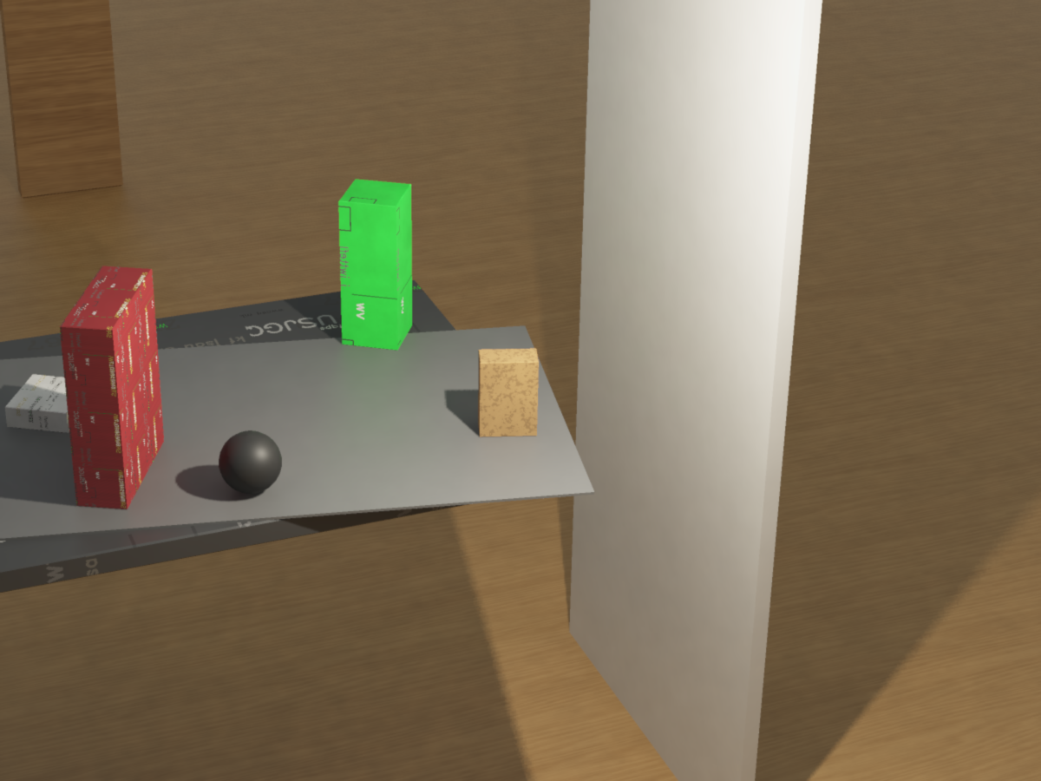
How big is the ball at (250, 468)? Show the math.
Real size ≈ 6.5 cm
Edges: (250, 430), (250, 493)
Apparent size = 493 − 430 = 63 px
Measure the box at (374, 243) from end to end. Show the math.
Real size ≈ 20.1 cm
Edges: (374, 180), (376, 347)
Apparent size = √((376 − 374)² + (347 − 180)²) = 167 px
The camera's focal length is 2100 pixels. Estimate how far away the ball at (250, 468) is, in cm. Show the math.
Depth = focal length × real size ÷ apparent size = 2100 × 6.5 ÷ 63 = 216.7 cm
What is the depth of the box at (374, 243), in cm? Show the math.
Depth = focal length × real size ÷ apparent size = 2100 × 20.1 ÷ 167 = 252.8 cm
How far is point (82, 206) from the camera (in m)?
4.485
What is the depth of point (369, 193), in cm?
248.1
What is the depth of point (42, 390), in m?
2.373
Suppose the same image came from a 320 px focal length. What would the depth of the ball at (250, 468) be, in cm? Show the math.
Depth = focal length × real size ÷ apparent size = 320 × 6.5 ÷ 63 = 33.0 cm
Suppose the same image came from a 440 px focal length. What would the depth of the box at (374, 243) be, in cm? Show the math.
Depth = focal length × real size ÷ apparent size = 440 × 20.1 ÷ 167 = 53.0 cm
